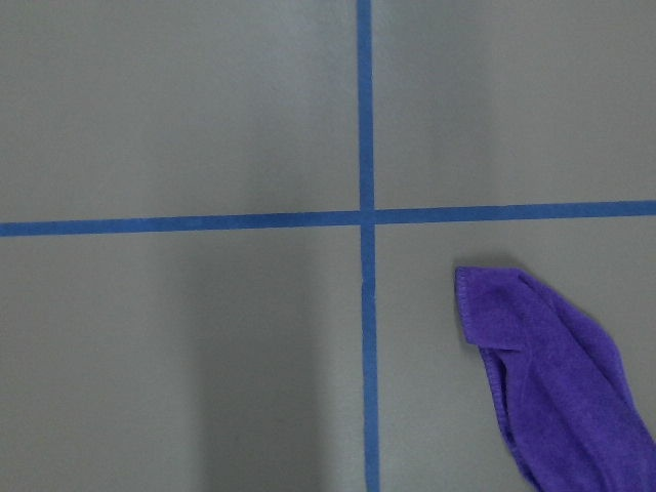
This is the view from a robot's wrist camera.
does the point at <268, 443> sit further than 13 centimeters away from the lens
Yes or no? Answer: yes
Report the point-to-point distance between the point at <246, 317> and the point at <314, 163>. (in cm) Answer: 11.7
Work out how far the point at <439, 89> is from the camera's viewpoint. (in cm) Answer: 32.1
